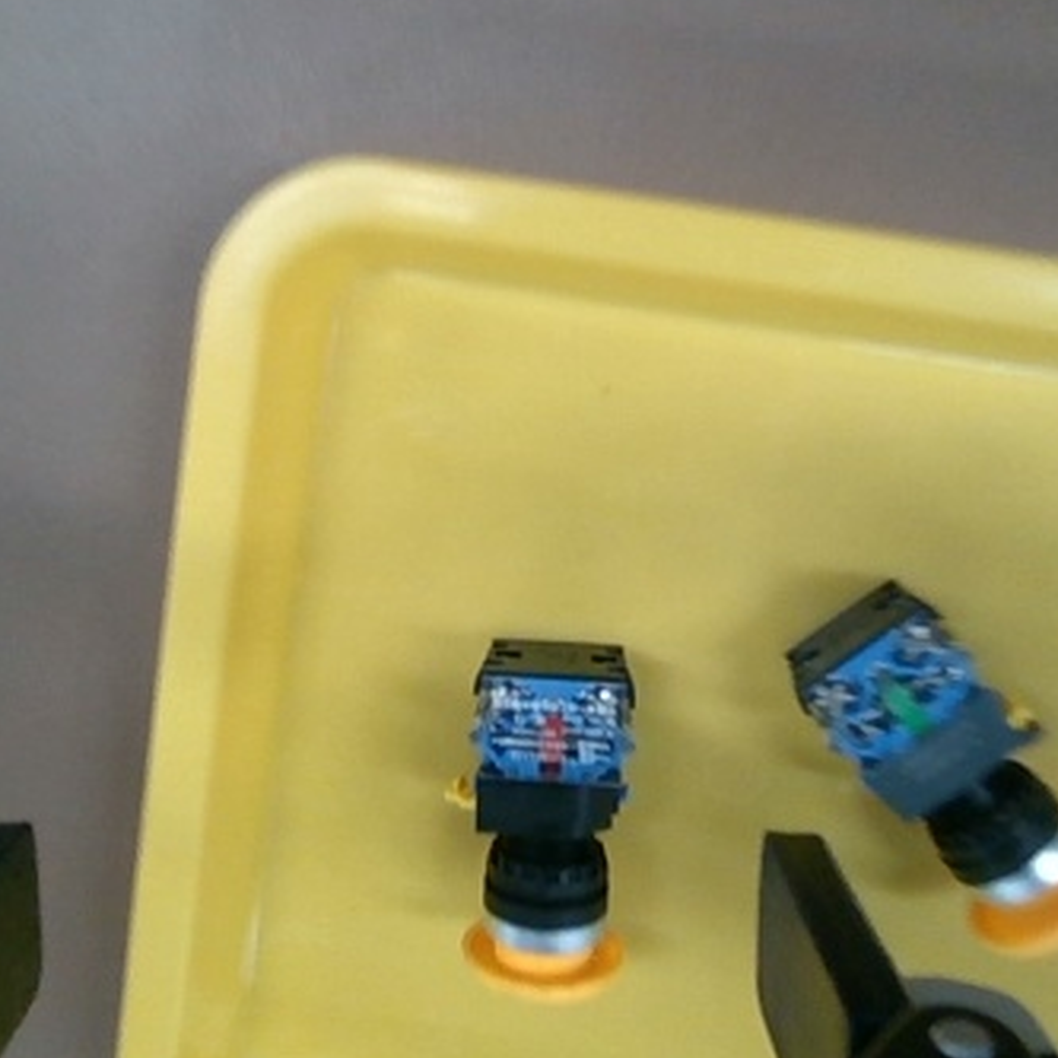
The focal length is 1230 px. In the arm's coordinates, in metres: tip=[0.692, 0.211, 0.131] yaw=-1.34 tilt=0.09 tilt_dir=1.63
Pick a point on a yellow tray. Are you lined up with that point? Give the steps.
Yellow tray: at (494, 405)
Going straight down, the gripper lands at: (488, 602)
Offset right in the image: about 0.002 m
Offset up in the image: about 0.048 m
Image right, in the arm's axes = (cos(yaw), sin(yaw)) = (cos(-1.34), sin(-1.34)) = (0.229, -0.973)
Image up, in the arm's axes = (-sin(yaw), cos(yaw)) = (0.973, 0.229)
Move = offset right * image right + offset up * image up = 0.002 * (0.229, -0.973) + 0.048 * (0.973, 0.229) = (0.047, 0.009) m
Goal = tip + move = (0.692, 0.211) + (0.047, 0.009) = (0.739, 0.220) m
Length of the move = sqrt(0.047^2 + 0.009^2) = 0.048 m
Lined up (within 0.02 m)? 0.048 >= 0.02, so no
